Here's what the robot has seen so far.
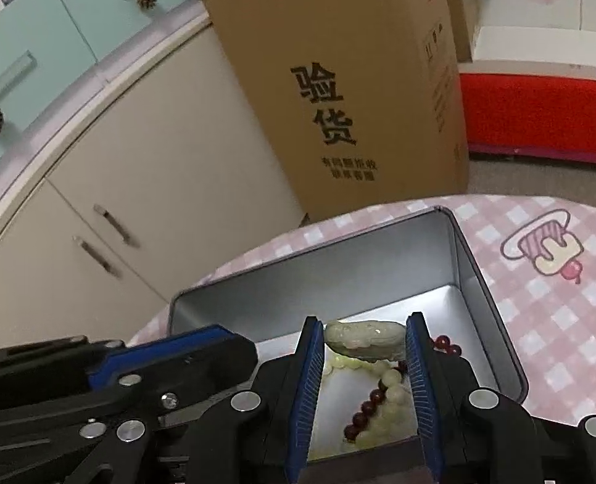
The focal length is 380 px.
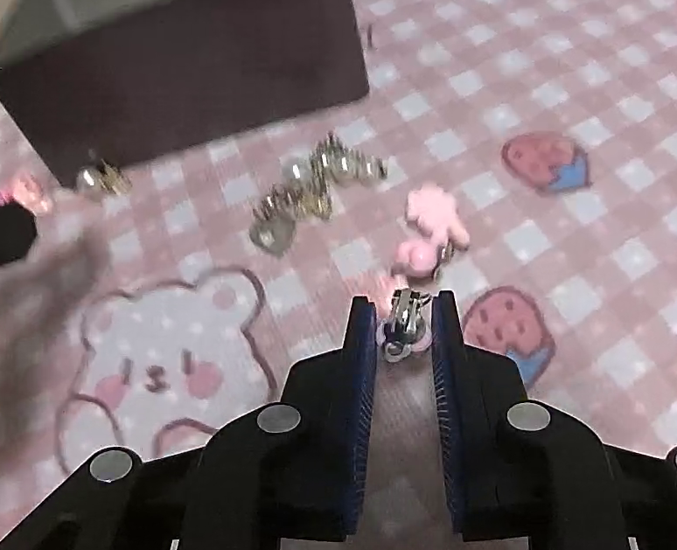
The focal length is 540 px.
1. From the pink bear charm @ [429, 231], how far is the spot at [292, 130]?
Looks like 7.5 centimetres.
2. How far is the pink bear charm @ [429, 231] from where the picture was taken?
Maybe 16.5 centimetres.
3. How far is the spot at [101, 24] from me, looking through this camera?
The camera is 15.7 centimetres from the spot at [101, 24].
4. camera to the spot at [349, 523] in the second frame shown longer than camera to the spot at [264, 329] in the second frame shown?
nope
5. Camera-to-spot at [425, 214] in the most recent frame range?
Roughly 16.7 centimetres.
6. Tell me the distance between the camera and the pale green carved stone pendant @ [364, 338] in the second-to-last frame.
12.4 centimetres or so.
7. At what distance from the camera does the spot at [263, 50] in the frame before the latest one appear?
76.2 centimetres.
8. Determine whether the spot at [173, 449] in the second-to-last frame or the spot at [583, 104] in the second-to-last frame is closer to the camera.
The spot at [173, 449] in the second-to-last frame, by the look of it.
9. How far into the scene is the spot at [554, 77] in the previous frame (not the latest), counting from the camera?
81.7 centimetres.
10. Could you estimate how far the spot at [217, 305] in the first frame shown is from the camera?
Depth: 19.9 centimetres.
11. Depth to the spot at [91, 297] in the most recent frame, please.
I'd estimate 18.3 centimetres.
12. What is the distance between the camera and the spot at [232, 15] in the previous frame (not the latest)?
71.5 centimetres, roughly.
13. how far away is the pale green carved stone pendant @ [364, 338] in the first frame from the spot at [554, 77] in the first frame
Looks like 109.0 centimetres.
